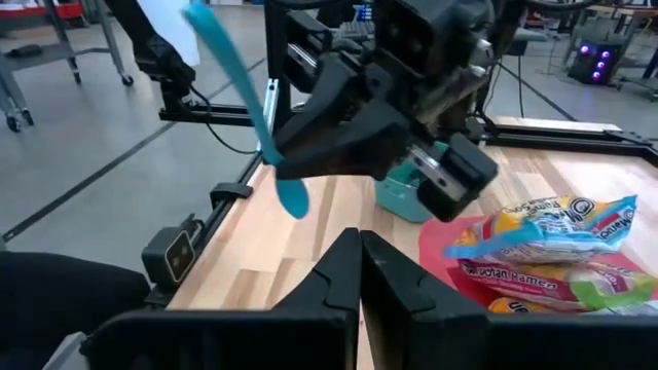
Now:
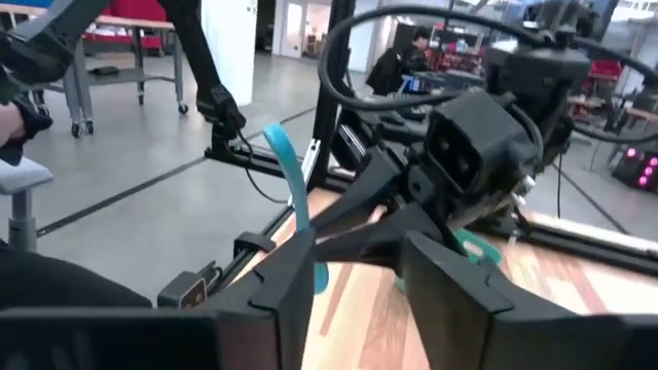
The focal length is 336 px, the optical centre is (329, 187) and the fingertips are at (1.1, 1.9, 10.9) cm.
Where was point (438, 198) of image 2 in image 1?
[400, 91]
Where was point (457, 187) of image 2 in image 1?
[415, 74]
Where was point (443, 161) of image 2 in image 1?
[396, 51]
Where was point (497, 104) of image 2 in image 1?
out of view
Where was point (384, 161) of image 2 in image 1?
[337, 65]
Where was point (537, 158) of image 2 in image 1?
[489, 22]
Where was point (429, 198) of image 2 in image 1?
[390, 91]
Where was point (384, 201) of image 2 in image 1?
[346, 112]
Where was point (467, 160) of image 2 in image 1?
[419, 40]
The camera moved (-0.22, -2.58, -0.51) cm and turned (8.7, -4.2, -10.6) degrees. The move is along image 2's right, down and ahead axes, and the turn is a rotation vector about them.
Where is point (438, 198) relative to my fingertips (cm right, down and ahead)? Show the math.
In image 1: (400, 91)
Lens distortion: small
With the camera's turn undone = (400, 91) rotated by (-8.7, 4.2, 10.6) degrees = (435, 159)
Disparity in y = 159 - 198 = -39 px
Pixels from centre = 159 - 187 = -28 px
Depth = (focal length * move down - pixels from centre * move ahead) / disparity = (336 * (-2.58) - (-28) * (-0.51)) / (-39) = (-866.88 - 14.28) / (-39) = -881.16 / (-39) = 22.6 cm
Right of the camera = (x - centre x) * depth / focal length = (438 - 329) * 22.6 / 336 = 7.3 cm
Down from the camera = (y - centre y) * depth / focal length = (198 - 187) * 22.6 / 336 = 0.7 cm
Offset = (right, down, depth) - fingertips = (7.3, 0.7, 22.6) - (1.1, 1.9, 10.9) = (6.2, -1.2, 11.7) cm
Between the fingers? no
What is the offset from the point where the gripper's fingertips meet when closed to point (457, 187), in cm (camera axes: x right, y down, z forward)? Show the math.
In image 1: (415, 74)
Lens distortion: small
With the camera's turn undone = (415, 74) rotated by (-8.7, 4.2, 10.6) degrees = (453, 146)
Disparity in y = 146 - 187 = -41 px
Pixels from centre = 146 - 187 = -41 px
Depth = (focal length * move down - pixels from centre * move ahead) / disparity = (336 * (-2.58) - (-41) * (-0.51)) / (-41) = (-866.88 - 20.91) / (-41) = -887.79 / (-41) = 21.7 cm
Right of the camera = (x - centre x) * depth / focal length = (457 - 329) * 21.7 / 336 = 8.3 cm
Down from the camera = (y - centre y) * depth / focal length = (187 - 187) * 21.7 / 336 = 0.0 cm
Offset = (right, down, depth) - fingertips = (8.3, 0.0, 21.7) - (1.1, 1.9, 10.9) = (7.2, -1.9, 10.8) cm
Between the fingers? no
